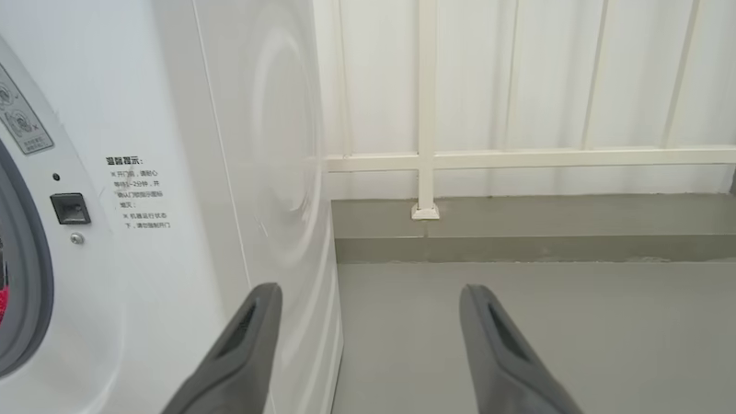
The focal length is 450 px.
Estimate depth: the white railing at (594,160). Reply in plain English.
Looks like 46.3 inches.
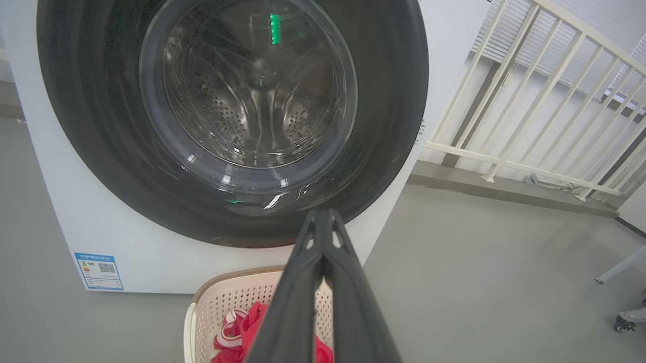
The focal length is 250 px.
Estimate depth: point (171,73). Reply in plain English.
Looks like 12.4 inches.
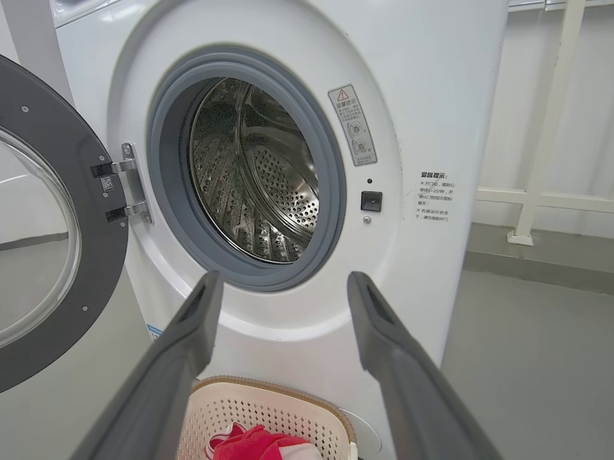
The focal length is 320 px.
Estimate depth: point (350,168). Reply in plain English.
Looks like 13.9 inches.
